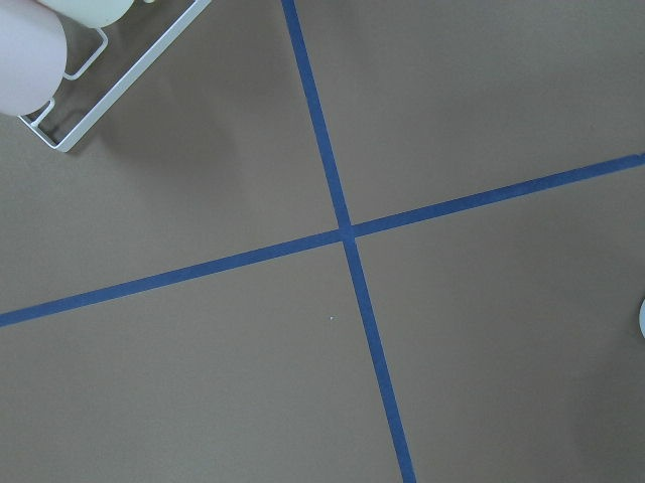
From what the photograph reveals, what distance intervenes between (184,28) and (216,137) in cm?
9.3

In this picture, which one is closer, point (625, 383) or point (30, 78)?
point (30, 78)

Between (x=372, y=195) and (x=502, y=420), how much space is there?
0.665 feet

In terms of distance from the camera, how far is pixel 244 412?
0.374 meters

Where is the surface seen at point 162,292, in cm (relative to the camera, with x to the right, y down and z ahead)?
(-12.9, 3.9, 37.8)

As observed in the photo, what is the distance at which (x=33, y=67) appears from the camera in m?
0.279

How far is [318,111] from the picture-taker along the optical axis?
375 millimetres

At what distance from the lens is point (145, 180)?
1.248 feet

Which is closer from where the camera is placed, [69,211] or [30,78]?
[30,78]

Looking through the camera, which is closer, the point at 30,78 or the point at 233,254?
the point at 30,78

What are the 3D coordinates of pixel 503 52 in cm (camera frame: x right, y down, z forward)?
(14.2, -15.2, 37.0)

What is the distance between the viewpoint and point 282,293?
0.374 metres

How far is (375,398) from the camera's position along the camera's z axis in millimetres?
369

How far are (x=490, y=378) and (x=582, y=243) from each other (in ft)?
0.419

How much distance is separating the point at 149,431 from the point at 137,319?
3.56 inches

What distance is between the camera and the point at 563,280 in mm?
365

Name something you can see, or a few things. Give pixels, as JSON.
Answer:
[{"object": "wire cup rack", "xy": [102, 75]}]

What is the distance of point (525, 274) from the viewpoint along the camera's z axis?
36.6cm
